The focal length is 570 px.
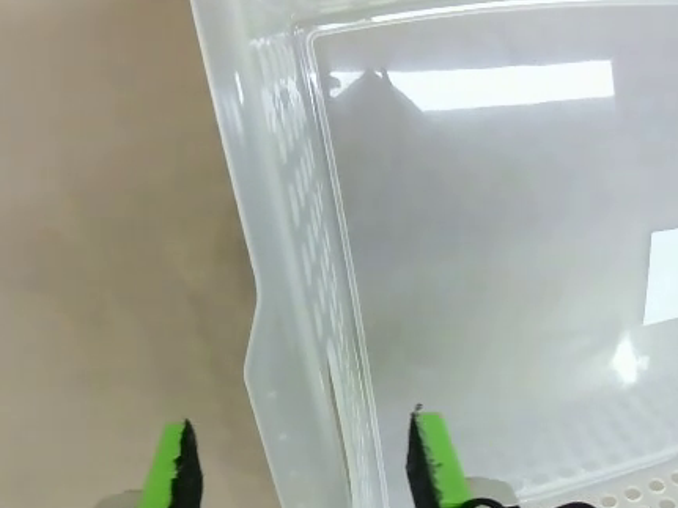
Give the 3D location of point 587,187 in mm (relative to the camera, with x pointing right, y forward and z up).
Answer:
(78, 167, 21)

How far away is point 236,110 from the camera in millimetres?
83

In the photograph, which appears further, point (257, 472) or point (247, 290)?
point (257, 472)

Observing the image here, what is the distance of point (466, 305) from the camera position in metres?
0.179

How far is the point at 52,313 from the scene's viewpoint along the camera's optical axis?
173mm

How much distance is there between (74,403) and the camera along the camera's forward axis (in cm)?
18.7

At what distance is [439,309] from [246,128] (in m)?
0.111

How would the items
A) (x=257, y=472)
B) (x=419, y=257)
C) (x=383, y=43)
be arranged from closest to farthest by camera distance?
1. (x=383, y=43)
2. (x=419, y=257)
3. (x=257, y=472)

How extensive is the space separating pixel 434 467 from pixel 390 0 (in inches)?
4.56

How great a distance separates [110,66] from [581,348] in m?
0.178

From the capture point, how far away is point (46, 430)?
0.627 feet

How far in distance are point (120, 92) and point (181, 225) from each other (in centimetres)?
4.4

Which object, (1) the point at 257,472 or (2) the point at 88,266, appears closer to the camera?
(2) the point at 88,266

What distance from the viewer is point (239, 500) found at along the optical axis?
207mm

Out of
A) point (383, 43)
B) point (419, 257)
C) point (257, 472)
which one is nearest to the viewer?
point (383, 43)

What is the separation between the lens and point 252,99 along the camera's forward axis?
84 millimetres

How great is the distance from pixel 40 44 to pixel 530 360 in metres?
0.187

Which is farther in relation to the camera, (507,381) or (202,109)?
(507,381)

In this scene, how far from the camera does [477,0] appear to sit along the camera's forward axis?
145 mm

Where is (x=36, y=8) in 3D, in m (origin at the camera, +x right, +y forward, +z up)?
(-0.086, 0.138, 0.072)

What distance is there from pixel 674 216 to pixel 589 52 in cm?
6.4

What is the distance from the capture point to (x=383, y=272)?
6.82 inches

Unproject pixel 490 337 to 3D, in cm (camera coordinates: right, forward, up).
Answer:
(5.0, 18.4, -2.7)
